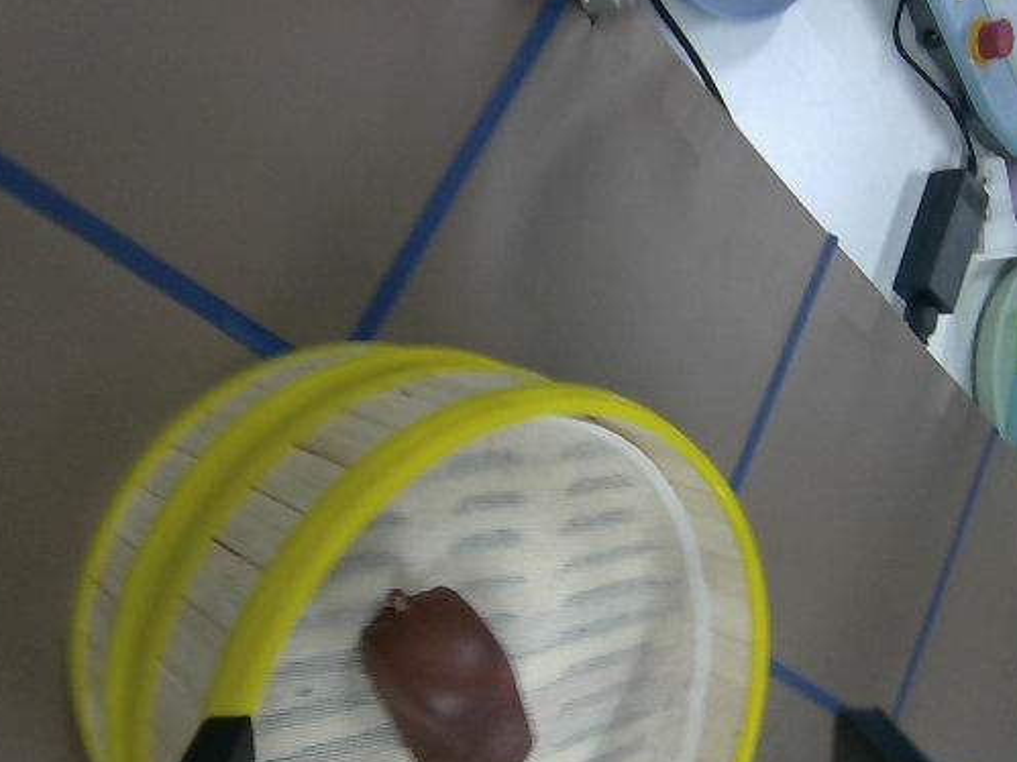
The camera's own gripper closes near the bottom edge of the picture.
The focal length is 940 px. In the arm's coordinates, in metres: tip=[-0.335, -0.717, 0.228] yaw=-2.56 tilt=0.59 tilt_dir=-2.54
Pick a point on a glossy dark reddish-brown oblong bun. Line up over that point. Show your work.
Glossy dark reddish-brown oblong bun: pixel (439, 667)
Where the gripper would land: (302, 593)
Offset right in the image: about 0.048 m
Offset up in the image: about -0.034 m
Image right, in the arm's axes = (cos(yaw), sin(yaw)) = (cos(-2.56), sin(-2.56)) = (-0.836, -0.549)
Image up, in the arm's axes = (-sin(yaw), cos(yaw)) = (0.549, -0.836)
Move = offset right * image right + offset up * image up = 0.048 * (-0.836, -0.549) + (-0.034) * (0.549, -0.836) = (-0.059, 0.002) m
Goal = tip + move = (-0.335, -0.717) + (-0.059, 0.002) = (-0.394, -0.715) m
Distance to move = sqrt((-0.059)^2 + 0.002^2) = 0.059 m
Lined up already (within 0.02 m)? 0.059 >= 0.02, so no
